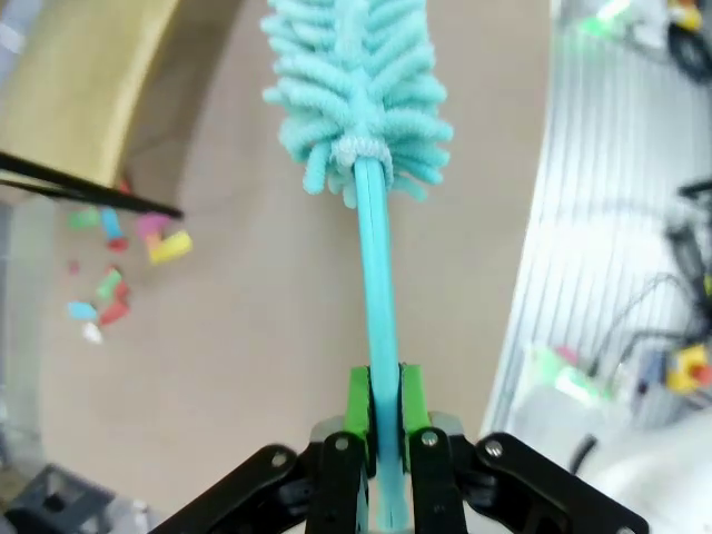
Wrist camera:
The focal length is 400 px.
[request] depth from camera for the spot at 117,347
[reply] 43.4 cm.
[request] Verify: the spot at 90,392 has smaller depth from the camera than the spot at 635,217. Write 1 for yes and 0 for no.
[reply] 1
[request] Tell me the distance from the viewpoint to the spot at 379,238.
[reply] 12.7 cm.
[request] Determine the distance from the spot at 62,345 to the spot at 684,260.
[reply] 101.1 cm.
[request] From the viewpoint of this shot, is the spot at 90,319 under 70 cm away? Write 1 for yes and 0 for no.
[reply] 1
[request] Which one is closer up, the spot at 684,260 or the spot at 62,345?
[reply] The spot at 62,345.
